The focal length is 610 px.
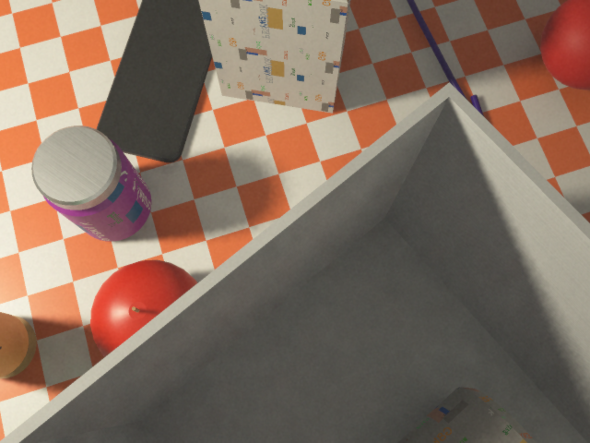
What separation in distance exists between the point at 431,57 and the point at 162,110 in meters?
0.24

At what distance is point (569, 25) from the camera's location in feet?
1.58

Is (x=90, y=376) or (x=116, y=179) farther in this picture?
(x=116, y=179)

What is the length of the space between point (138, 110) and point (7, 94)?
0.394 ft

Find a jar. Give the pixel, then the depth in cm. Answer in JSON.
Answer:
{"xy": [91, 183], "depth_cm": 40.7}

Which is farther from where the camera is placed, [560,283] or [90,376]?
[560,283]

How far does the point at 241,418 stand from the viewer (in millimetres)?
461

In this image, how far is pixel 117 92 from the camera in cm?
52.6

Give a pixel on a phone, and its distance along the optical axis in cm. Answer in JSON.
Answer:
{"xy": [159, 80], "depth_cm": 52.9}

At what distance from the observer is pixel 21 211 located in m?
0.51

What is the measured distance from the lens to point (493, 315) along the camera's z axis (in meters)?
0.44

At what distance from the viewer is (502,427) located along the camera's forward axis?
1.240 ft

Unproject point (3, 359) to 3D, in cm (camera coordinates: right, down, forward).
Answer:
(-20.6, 9.7, 43.0)

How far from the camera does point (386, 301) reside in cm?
48.4

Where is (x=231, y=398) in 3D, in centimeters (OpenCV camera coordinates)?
(-4.8, 13.5, 46.4)

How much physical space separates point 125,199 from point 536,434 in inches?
13.89

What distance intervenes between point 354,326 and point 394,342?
33mm

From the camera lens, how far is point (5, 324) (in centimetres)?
43.2

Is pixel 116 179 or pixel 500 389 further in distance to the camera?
pixel 500 389
